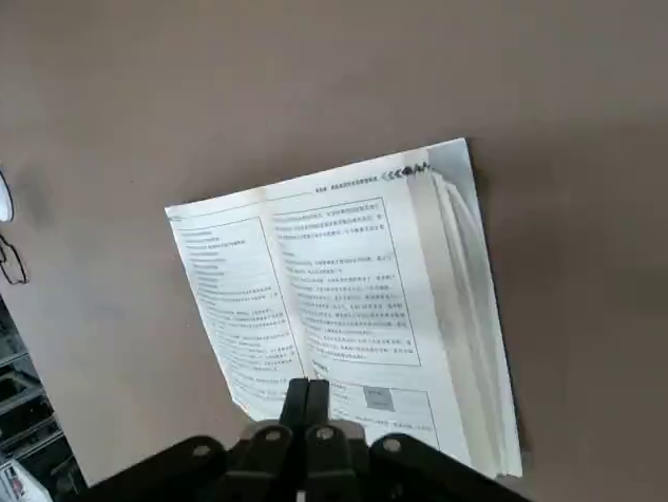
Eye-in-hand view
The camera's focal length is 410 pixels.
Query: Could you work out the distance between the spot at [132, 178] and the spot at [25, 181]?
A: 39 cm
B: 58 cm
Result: A
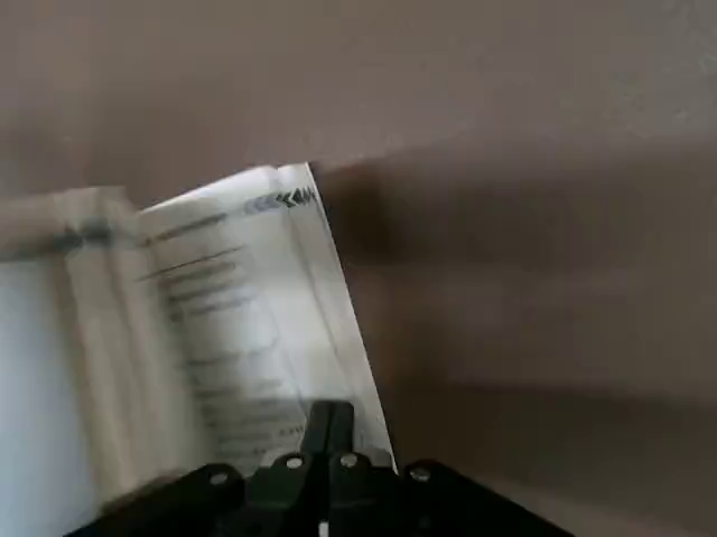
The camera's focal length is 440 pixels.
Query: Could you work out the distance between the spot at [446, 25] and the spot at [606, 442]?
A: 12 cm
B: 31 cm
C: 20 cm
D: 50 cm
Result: A
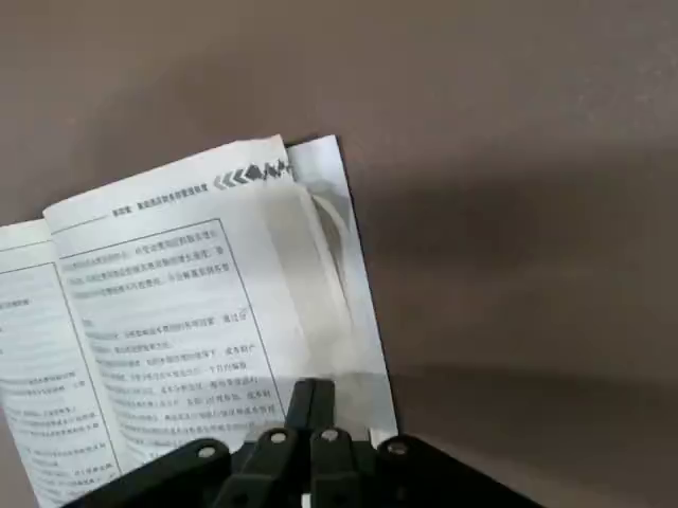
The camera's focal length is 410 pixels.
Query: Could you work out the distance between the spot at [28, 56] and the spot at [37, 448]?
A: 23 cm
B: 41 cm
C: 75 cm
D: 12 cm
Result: A
